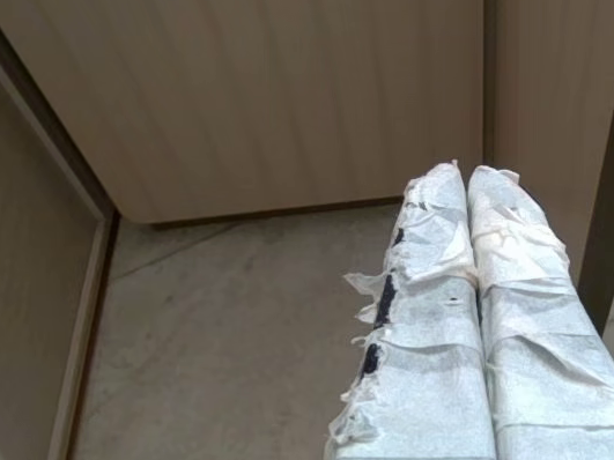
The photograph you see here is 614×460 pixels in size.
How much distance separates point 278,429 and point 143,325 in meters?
0.214

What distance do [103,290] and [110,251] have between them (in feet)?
0.189

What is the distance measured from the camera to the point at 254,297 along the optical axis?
890 mm

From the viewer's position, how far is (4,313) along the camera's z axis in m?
0.736

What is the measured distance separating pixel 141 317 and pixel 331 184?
27.0cm

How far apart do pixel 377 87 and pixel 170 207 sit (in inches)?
11.74

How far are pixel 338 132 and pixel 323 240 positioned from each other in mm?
173

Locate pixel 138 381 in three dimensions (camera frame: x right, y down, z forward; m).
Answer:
(-0.183, 0.167, 0.852)

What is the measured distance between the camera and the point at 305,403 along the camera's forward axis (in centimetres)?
79.9

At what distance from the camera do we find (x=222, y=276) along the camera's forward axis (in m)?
0.914

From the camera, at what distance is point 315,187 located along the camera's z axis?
0.864m

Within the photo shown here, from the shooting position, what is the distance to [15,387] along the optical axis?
29.16 inches

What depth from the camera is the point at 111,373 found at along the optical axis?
2.839ft

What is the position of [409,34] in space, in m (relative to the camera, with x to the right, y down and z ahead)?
(0.095, -0.179, 0.682)

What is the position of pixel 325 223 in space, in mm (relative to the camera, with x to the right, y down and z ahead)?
(25, -8, 931)

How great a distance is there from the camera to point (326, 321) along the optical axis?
85.3cm

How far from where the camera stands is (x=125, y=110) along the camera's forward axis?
761 millimetres

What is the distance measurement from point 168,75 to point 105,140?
0.119 meters
